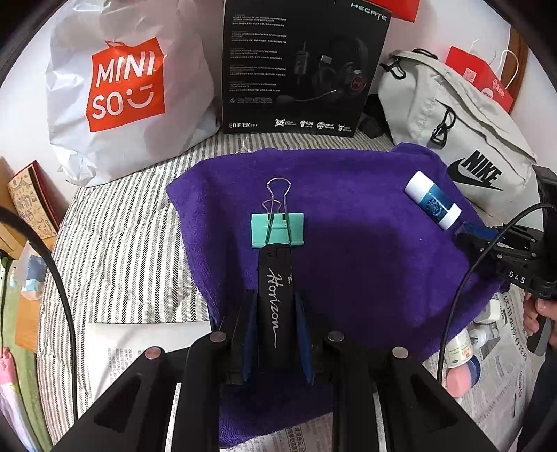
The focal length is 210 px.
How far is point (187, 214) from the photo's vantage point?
151mm

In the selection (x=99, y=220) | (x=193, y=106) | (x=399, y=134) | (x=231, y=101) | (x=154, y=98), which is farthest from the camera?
(x=399, y=134)

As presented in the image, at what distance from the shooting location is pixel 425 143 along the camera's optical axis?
240 millimetres

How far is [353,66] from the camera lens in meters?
0.200

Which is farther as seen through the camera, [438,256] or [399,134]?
[399,134]

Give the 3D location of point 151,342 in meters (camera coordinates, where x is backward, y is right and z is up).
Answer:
(-0.122, -0.089, -0.073)

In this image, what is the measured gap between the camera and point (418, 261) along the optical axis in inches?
7.00

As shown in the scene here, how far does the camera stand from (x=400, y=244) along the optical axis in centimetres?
18.7

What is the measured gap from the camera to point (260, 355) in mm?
100

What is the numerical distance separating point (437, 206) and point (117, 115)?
1.157 feet

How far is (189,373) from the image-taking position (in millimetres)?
55

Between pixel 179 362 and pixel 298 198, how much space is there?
0.176m

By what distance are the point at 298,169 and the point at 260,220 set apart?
77 millimetres

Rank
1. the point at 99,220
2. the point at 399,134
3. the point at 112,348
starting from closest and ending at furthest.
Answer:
the point at 112,348, the point at 99,220, the point at 399,134

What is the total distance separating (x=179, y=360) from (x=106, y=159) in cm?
23.5

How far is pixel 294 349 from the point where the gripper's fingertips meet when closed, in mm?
38

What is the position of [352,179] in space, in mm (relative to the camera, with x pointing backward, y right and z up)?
(-226, 88, 71)

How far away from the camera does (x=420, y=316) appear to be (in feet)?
0.481

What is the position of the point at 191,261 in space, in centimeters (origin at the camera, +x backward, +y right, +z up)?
(-12.7, -5.2, -1.3)

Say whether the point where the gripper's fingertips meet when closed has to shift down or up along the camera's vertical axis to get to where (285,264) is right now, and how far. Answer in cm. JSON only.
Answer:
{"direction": "up", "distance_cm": 2.1}

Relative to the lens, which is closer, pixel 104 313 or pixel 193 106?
pixel 104 313

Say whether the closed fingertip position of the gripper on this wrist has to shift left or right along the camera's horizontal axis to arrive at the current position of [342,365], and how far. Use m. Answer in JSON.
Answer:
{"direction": "right", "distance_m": 0.022}

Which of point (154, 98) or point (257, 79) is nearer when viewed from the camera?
point (154, 98)

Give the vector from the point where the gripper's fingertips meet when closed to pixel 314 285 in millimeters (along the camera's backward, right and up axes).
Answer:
(-27, 30, 1)

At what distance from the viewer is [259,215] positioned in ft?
0.535

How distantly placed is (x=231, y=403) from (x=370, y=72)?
0.391 metres

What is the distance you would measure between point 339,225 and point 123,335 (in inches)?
8.13
